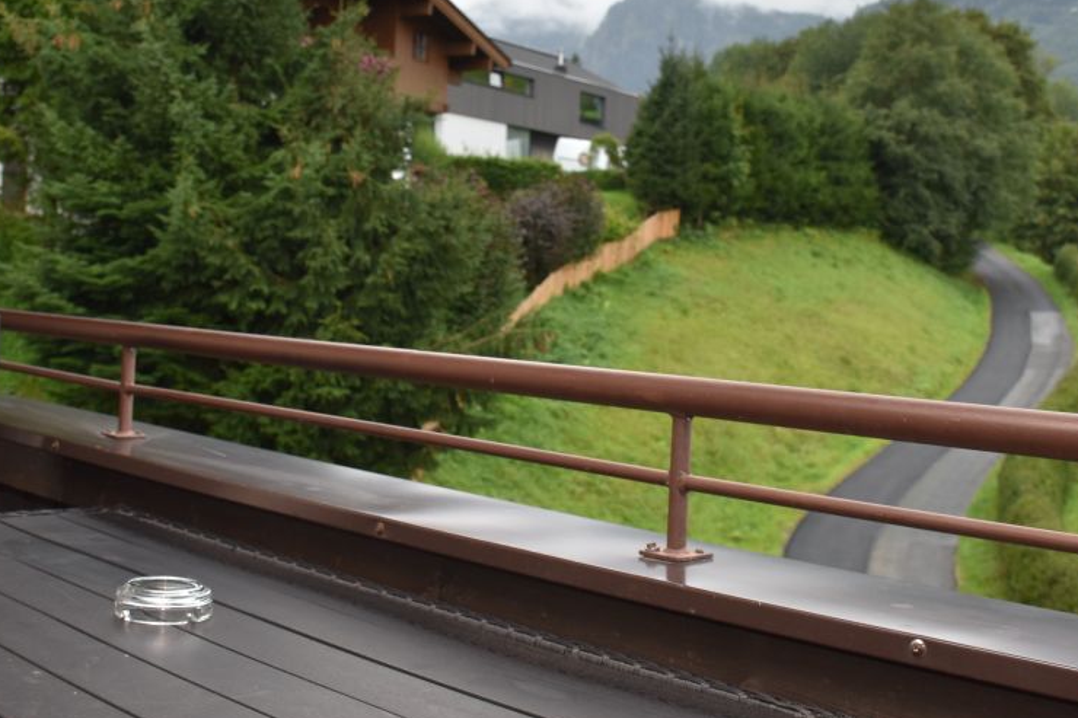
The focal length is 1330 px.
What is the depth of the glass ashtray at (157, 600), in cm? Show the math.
Endpoints: (113, 601), (213, 601)
Physical size ≈ 13.4 cm
Apparent size = 213 − 113 = 100 px
Depth = focal length × physical size / apparent size = 1330 × 13.4 / 100 = 178.2 cm
